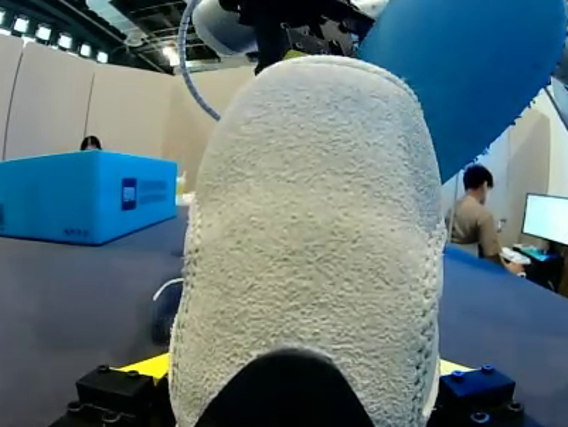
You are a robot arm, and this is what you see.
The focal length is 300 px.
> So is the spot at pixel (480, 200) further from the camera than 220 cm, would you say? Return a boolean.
false
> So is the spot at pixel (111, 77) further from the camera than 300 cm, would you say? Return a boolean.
false
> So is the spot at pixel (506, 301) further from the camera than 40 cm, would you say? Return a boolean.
false
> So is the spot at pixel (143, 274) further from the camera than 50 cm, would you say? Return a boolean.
false
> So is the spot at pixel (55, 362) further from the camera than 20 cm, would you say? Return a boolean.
false
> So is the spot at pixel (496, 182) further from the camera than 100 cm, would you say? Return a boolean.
true
